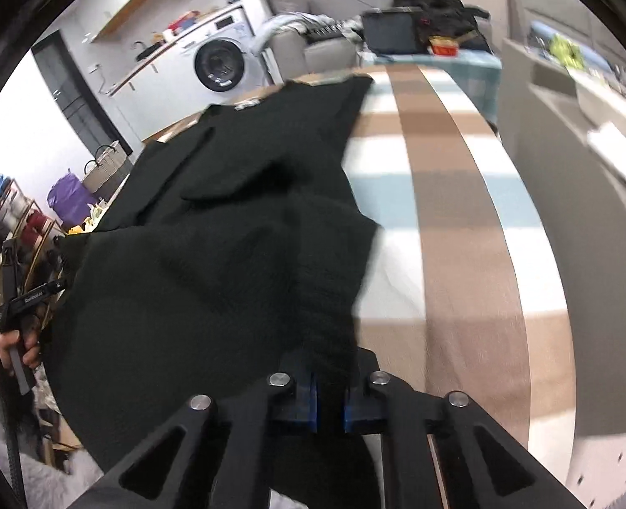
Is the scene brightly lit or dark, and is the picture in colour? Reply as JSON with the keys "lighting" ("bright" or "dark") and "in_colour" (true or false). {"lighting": "bright", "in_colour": true}
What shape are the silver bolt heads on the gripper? Round
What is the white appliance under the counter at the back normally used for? Washing clothes
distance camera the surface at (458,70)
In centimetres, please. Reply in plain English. 73.7 cm from the camera.
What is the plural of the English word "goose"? Geese
